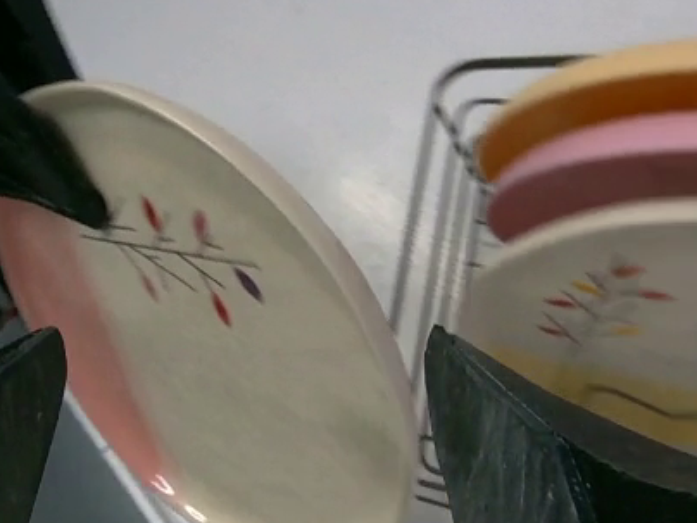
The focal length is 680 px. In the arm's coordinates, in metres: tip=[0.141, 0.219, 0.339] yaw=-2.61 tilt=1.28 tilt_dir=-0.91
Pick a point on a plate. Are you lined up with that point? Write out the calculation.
Plate: at (238, 370)
Spot straight below the gripper: (339, 401)
Error right in the image ≈ -0.041 m
Error up in the image ≈ 0.016 m
Image right, in the arm's axes = (cos(yaw), sin(yaw)) = (cos(-2.61), sin(-2.61)) = (-0.862, -0.507)
Image up, in the arm's axes = (-sin(yaw), cos(yaw)) = (0.507, -0.862)
Move = error right × image right + error up × image up = -0.041 × (-0.862, -0.507) + 0.016 × (0.507, -0.862) = (0.043, 0.007) m
Goal = tip + move = (0.141, 0.219) + (0.043, 0.007) = (0.184, 0.226) m
Length of the move = √(0.043² + 0.007²) = 0.044 m
Lined up (within 0.02 m)? 0.044 ≥ 0.02, so no
